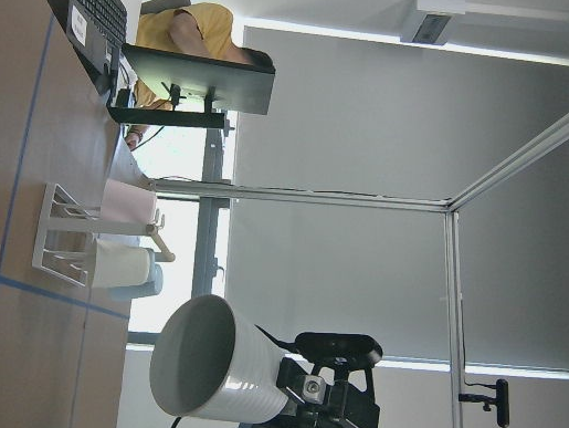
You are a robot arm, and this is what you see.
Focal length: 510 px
Which is the more distant of pixel (105,259) and pixel (369,40)?
pixel (369,40)

Straight-line distance, pixel (379,9) to pixel (25,268)?
242.7 centimetres

Between pixel (25,268) and pixel (438,40), which is at greater depth?
pixel (438,40)

What depth does the camera see pixel (379,9) at?
268.8 centimetres

Estimate how far from the lens pixel (80,285) is.
95.5 centimetres

what depth is pixel (107,53) at
117.9 centimetres

